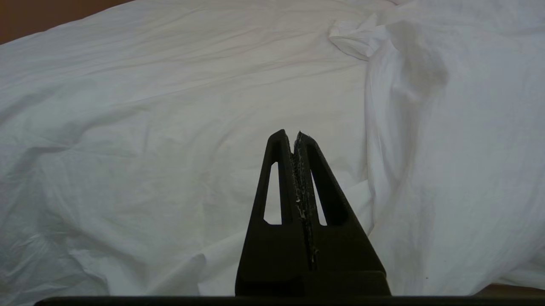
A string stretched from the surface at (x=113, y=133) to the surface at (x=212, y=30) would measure 18.5 inches.
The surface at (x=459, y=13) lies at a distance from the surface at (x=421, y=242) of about 20.0 inches.
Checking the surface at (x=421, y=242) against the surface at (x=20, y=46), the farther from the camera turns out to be the surface at (x=20, y=46).
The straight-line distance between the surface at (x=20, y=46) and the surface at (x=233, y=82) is 22.7 inches.
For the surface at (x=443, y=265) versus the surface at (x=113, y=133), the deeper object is the surface at (x=113, y=133).
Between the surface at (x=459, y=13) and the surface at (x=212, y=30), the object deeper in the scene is the surface at (x=212, y=30).
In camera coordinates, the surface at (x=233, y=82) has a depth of 17.5 inches.
